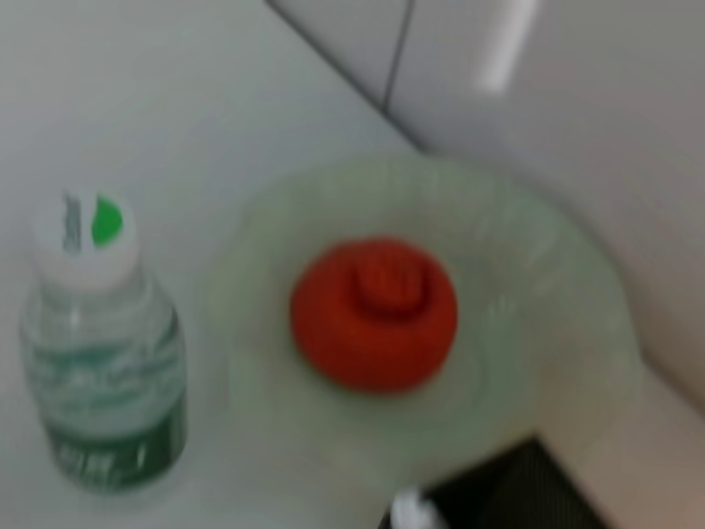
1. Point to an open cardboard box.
I can't find the open cardboard box in this picture.
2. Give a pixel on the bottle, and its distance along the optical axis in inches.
x=105, y=355, 11.7 in
